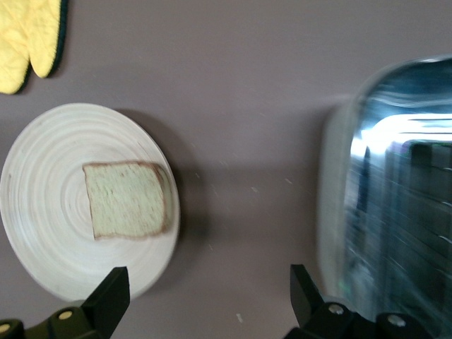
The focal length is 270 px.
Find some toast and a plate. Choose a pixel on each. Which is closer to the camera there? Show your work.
Toast: at (127, 200), depth ≈ 40.5 cm
Plate: at (42, 191), depth ≈ 44.6 cm
Comparison: 40.5 < 44.6
Answer: toast
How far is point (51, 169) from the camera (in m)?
0.44
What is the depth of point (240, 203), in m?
0.39
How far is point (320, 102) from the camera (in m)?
0.35
